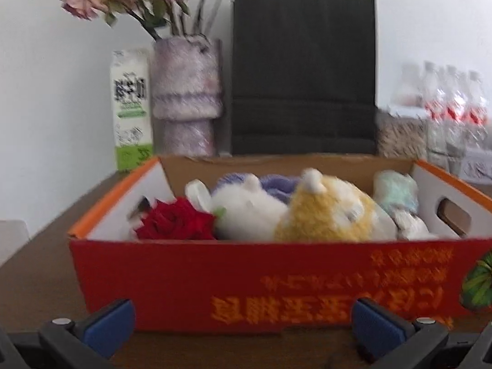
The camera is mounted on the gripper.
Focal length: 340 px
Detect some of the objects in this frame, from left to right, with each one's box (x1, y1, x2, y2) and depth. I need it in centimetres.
milk carton: [110, 49, 153, 171], 57.5 cm
red rose: [135, 197, 215, 240], 22.8 cm
flower vase: [151, 36, 223, 156], 54.7 cm
white plush toy: [185, 174, 288, 242], 24.7 cm
yellow plush toy: [275, 169, 397, 242], 19.0 cm
clear plastic bottle: [422, 62, 449, 170], 60.0 cm
clear plastic bottle: [444, 66, 467, 175], 54.0 cm
clear plastic bottle: [466, 71, 488, 148], 59.9 cm

